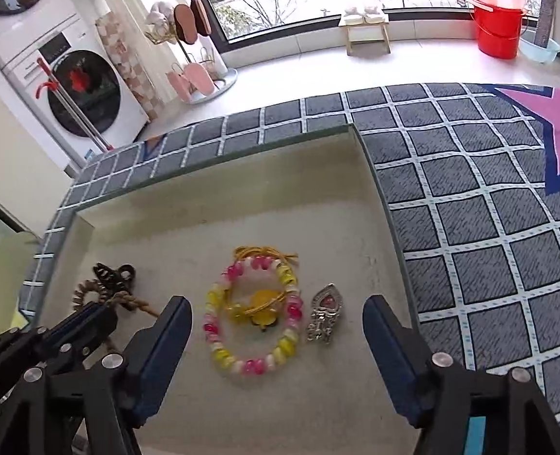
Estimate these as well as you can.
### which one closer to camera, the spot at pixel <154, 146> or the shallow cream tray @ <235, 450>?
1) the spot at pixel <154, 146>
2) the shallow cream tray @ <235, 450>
2

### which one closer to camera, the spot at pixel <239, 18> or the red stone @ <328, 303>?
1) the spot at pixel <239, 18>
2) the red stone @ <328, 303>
2

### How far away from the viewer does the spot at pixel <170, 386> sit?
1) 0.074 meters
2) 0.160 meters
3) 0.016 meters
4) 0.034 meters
2

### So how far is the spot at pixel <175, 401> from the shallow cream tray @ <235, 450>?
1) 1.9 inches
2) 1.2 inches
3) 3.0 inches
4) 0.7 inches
1

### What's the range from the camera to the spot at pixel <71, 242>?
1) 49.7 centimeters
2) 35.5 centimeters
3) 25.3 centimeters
3

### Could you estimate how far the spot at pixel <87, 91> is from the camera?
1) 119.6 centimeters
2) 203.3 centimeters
1

